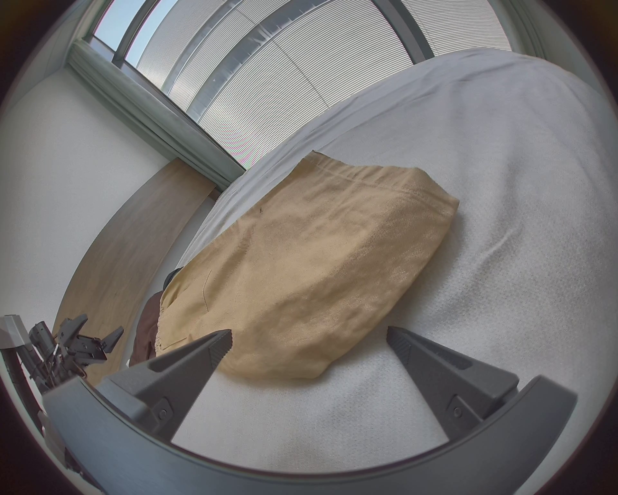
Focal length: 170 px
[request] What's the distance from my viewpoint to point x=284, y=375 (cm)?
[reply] ~9.4 cm
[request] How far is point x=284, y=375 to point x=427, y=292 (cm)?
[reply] ~10.2 cm
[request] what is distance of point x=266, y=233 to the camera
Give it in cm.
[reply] ~23.1 cm
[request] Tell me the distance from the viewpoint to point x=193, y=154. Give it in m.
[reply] ~0.941 m
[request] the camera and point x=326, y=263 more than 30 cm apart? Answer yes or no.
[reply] No
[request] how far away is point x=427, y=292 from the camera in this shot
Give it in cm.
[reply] ~7.5 cm
